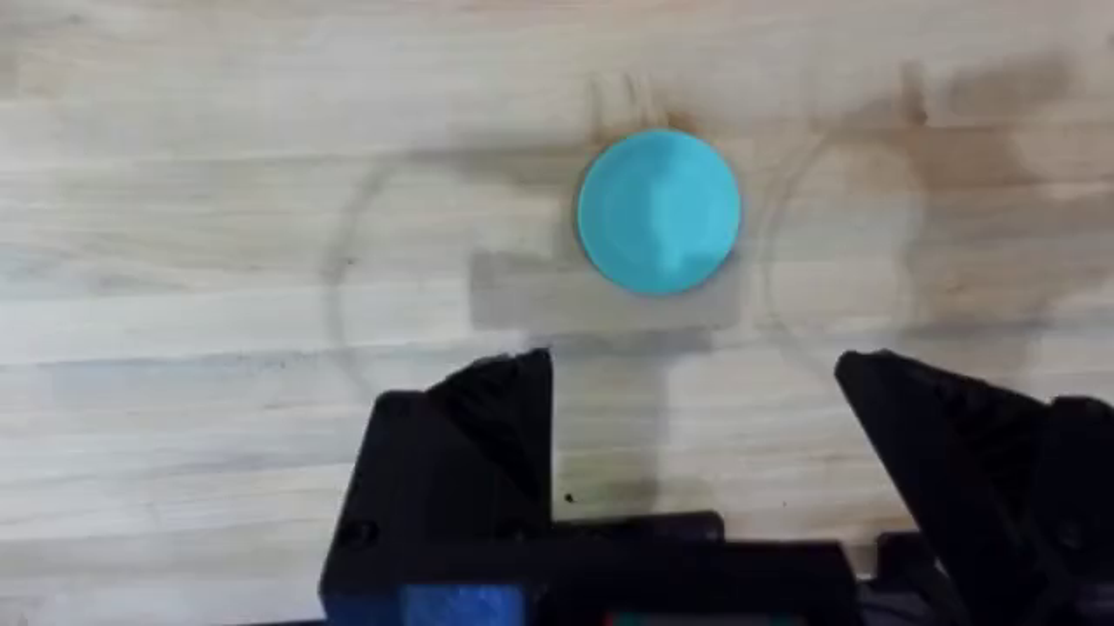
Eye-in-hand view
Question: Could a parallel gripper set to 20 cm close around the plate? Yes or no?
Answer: Yes

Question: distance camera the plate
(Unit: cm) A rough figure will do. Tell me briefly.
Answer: Looks like 45 cm.

